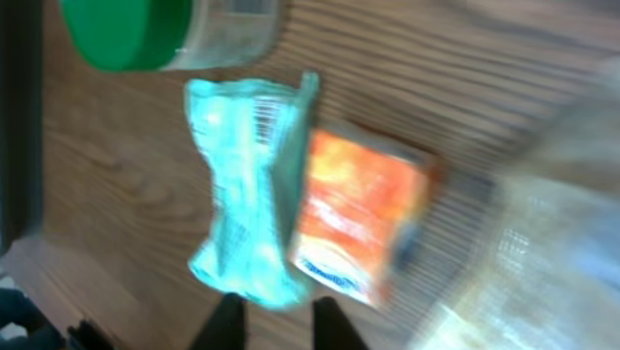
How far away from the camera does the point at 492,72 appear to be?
0.174m

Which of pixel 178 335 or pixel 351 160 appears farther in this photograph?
pixel 178 335

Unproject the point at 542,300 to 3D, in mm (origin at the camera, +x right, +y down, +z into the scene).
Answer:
(95, 51, 184)

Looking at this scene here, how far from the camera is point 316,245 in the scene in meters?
0.208

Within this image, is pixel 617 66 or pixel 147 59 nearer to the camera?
pixel 617 66

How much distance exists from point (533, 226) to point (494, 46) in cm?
7.3

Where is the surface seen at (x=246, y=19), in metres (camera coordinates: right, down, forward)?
(-0.029, -0.072, 0.198)

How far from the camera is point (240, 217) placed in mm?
229

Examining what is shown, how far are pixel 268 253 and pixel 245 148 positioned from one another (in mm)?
54

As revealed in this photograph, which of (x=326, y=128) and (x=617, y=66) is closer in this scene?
(x=617, y=66)

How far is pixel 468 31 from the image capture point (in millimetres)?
175

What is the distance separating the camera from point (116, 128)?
1.105 feet

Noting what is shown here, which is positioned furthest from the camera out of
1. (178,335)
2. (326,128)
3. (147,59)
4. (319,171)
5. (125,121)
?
(178,335)

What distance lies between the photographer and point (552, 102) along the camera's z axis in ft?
0.541

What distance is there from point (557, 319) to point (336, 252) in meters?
0.093

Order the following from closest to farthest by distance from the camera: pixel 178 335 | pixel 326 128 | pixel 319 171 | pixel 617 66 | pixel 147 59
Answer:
pixel 617 66 → pixel 147 59 → pixel 319 171 → pixel 326 128 → pixel 178 335

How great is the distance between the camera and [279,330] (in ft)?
0.920

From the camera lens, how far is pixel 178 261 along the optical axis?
1.078 feet

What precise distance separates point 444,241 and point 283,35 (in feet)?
0.426

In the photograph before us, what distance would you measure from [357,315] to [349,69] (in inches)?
5.15

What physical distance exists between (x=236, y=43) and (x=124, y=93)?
15.8 centimetres

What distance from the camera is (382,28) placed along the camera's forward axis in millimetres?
195

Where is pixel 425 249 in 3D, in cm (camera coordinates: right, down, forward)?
(5.4, 3.5, 20.8)
